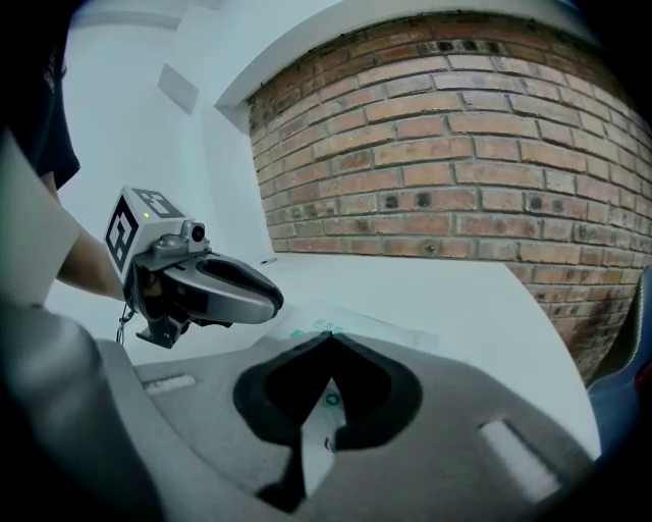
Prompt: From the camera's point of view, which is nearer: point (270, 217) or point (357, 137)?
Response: Point (357, 137).

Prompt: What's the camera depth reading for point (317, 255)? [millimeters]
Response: 536 mm.

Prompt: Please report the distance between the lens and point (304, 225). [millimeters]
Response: 537 mm.

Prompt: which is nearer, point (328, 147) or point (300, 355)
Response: Point (300, 355).

